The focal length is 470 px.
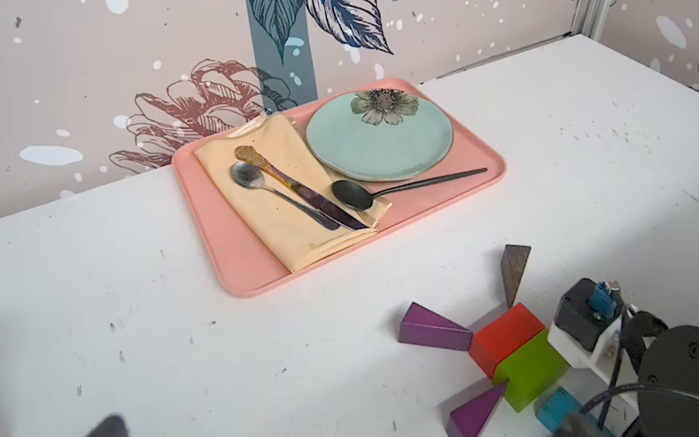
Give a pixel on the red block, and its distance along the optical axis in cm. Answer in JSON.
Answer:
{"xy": [510, 336], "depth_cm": 42.4}

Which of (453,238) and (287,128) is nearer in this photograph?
(453,238)

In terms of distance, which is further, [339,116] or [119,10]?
[339,116]

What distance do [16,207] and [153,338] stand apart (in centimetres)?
29.7

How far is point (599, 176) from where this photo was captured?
0.606m

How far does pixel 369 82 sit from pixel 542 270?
0.397 meters

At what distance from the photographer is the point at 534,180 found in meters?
0.602

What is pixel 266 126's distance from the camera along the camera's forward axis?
652 mm

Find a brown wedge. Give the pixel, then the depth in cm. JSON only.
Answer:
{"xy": [517, 269], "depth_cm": 47.6}

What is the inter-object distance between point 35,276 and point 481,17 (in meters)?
0.740

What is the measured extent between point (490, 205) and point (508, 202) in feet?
0.076

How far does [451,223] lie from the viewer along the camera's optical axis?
554mm

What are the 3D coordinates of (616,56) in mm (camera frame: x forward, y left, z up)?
(817, -469, 271)

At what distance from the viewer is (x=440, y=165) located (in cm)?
61.6

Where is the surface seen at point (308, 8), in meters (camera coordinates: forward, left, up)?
(0.635, 0.057, 0.277)

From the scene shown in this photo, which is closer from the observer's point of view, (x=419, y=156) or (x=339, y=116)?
(x=419, y=156)

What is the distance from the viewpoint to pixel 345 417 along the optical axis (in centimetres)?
40.9

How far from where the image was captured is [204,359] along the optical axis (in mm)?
444

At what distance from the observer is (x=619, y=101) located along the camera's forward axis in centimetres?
72.1
